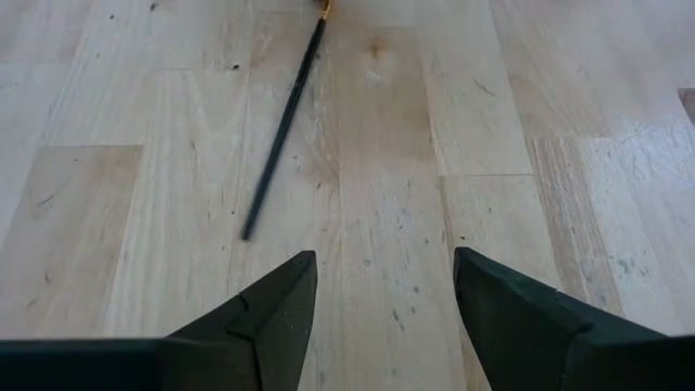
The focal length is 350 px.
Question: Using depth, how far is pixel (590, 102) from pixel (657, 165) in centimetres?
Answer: Straight line: 4.4 cm.

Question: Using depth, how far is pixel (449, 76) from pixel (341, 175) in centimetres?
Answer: Straight line: 8.1 cm.

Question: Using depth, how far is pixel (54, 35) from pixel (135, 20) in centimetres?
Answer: Straight line: 4.1 cm.

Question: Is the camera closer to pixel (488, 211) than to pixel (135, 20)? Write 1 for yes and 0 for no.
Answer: 1

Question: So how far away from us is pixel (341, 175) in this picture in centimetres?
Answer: It's 16.2 cm away.

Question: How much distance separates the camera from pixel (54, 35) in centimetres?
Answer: 18.7 cm.

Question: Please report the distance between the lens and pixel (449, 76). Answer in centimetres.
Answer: Depth: 18.5 cm.

